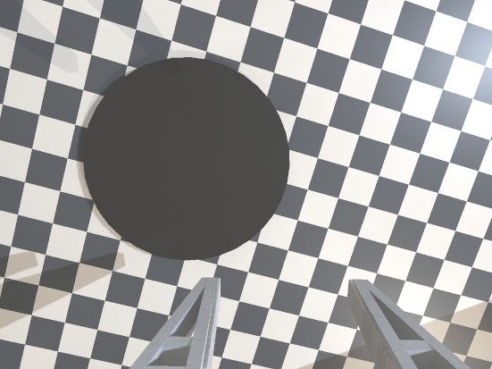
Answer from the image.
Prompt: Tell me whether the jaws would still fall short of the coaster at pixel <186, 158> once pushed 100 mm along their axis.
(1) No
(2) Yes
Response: (1) No

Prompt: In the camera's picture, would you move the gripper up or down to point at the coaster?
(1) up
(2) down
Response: (1) up

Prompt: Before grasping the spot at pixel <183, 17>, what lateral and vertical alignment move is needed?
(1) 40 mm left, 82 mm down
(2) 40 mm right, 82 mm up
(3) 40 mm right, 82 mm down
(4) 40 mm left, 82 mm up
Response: (4) 40 mm left, 82 mm up

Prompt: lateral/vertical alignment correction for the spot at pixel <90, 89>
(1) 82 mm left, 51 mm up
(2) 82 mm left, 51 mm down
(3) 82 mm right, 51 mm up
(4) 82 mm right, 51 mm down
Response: (1) 82 mm left, 51 mm up

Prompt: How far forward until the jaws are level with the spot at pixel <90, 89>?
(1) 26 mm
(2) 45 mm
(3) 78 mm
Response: (3) 78 mm

